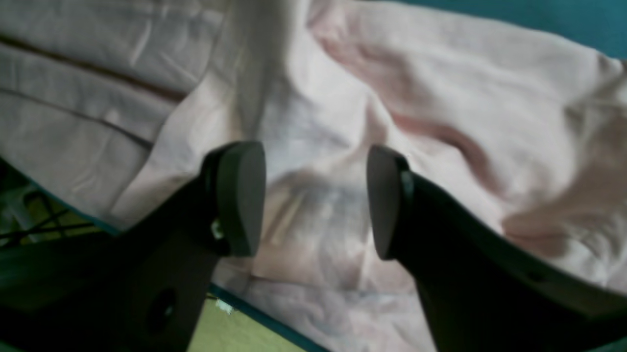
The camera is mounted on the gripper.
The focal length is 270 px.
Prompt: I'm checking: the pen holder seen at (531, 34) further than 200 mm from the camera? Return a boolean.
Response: can't see any pen holder

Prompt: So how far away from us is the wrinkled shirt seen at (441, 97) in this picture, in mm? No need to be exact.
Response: 159

